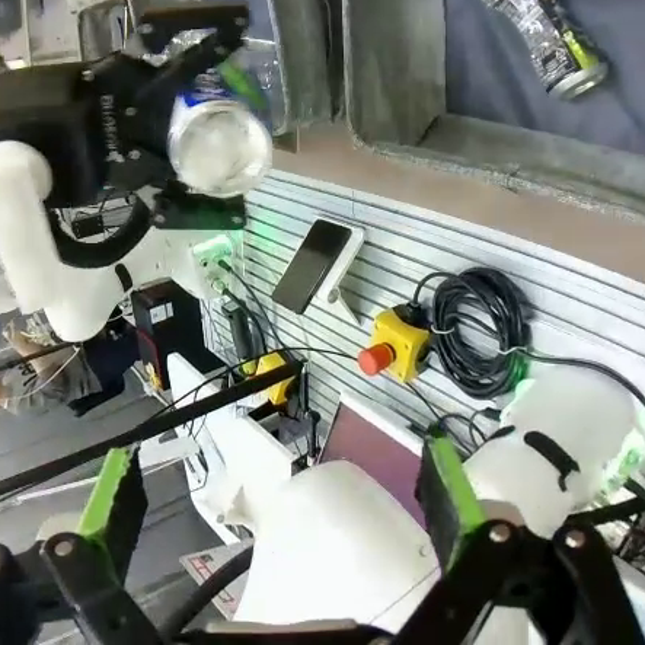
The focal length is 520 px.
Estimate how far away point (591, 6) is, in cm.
28.0
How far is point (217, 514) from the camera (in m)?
1.166
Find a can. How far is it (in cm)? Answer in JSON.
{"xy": [219, 141], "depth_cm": 25.1}
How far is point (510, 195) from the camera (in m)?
0.402
